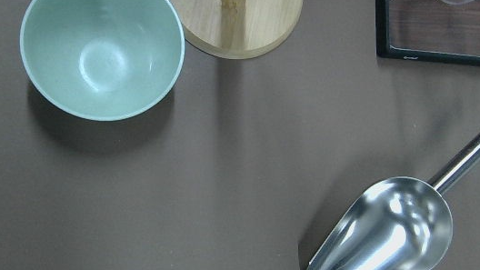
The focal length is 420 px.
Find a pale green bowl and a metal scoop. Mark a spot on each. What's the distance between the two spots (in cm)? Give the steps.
Pale green bowl: pixel (102, 35), depth ≈ 39.7 cm
Metal scoop: pixel (393, 235), depth ≈ 41.0 cm
Offset across the image ≈ 34.0 cm
Depth offset = 41.0 - 39.7 = 1.3 cm
Total distance = √(offset across the image² + depth offset²) = √(34.0² + 1.3²) = 34.0 cm
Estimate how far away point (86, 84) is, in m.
0.389
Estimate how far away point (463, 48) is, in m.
0.466
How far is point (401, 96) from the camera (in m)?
0.453
